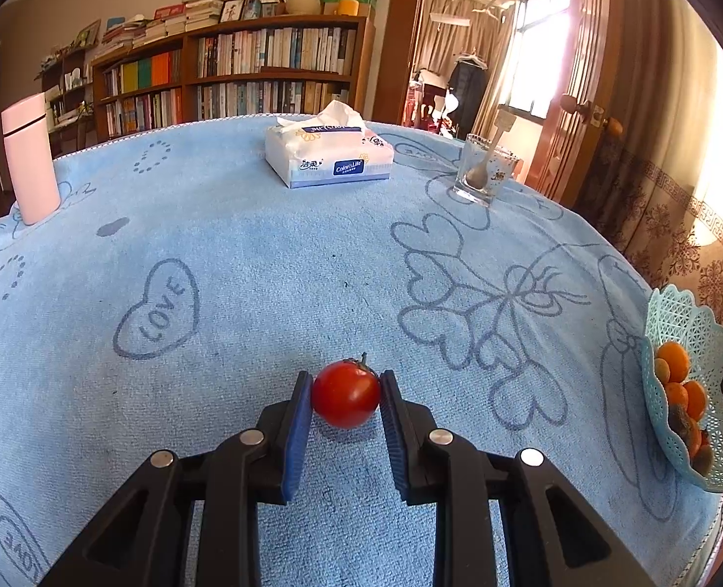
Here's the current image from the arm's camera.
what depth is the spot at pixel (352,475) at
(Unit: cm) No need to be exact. Close to 11 cm.
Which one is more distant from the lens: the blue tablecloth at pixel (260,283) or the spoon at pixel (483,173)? Looks like the spoon.
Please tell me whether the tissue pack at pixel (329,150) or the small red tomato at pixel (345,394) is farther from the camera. The more distant is the tissue pack.
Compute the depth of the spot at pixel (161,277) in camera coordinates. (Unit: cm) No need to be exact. Roughly 17 cm from the viewpoint.
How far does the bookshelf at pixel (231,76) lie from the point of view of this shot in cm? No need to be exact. That's 97 cm.
